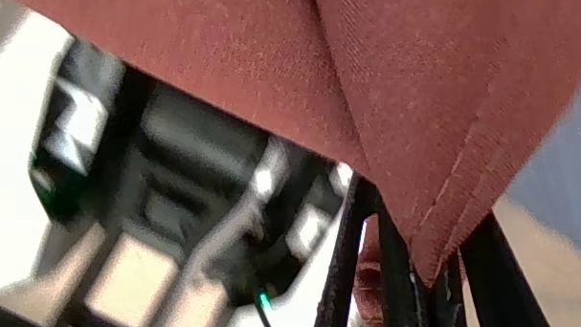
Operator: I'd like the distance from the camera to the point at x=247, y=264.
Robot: 0.833 meters
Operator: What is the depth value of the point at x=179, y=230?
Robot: 0.777 meters
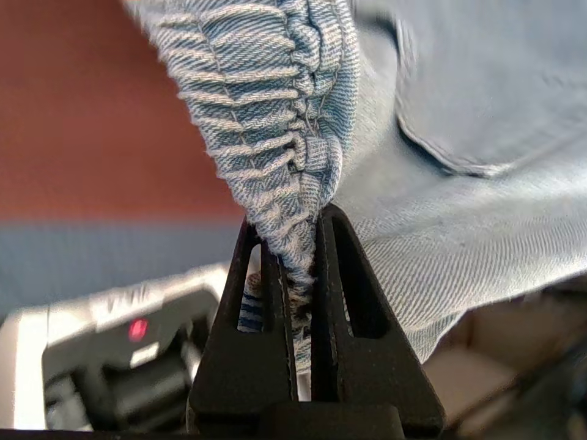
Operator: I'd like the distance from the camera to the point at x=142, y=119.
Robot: 0.254 meters
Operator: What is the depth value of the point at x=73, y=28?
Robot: 0.221 meters
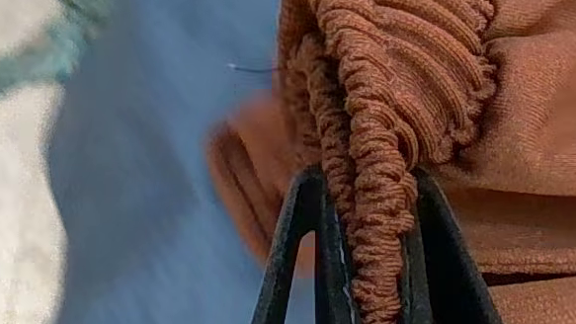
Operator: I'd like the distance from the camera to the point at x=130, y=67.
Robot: 0.318 meters
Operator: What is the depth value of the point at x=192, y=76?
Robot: 0.299 meters
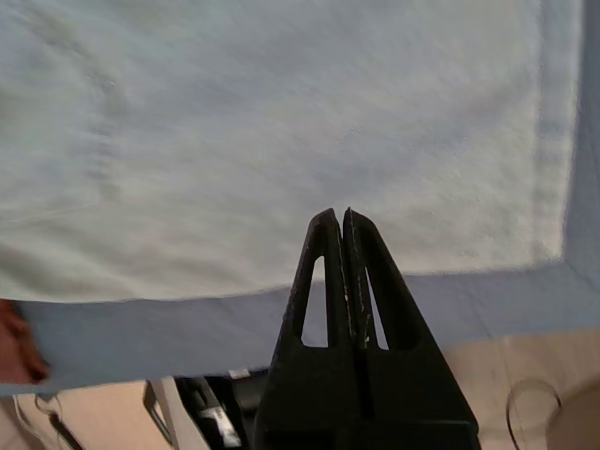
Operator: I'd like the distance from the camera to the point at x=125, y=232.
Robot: 0.296 meters
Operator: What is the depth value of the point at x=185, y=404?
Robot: 0.902 meters
